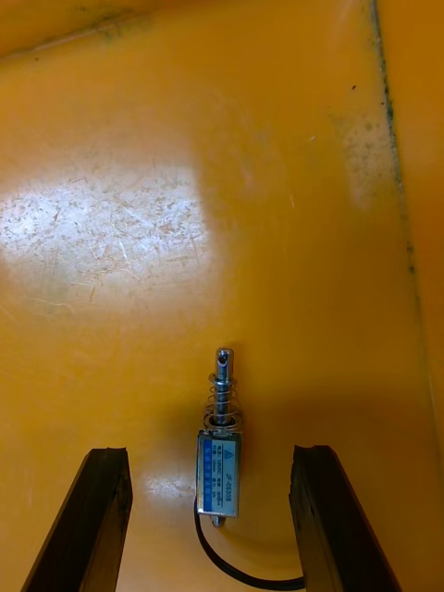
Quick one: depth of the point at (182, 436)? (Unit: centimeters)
13.1 centimeters.
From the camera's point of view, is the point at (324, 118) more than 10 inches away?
No.
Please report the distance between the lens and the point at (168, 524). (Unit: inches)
5.4 inches.
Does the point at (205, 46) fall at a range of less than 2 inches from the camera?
No.
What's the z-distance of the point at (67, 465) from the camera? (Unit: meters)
0.137 meters.
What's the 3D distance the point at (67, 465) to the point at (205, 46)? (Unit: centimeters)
15.5 centimeters.
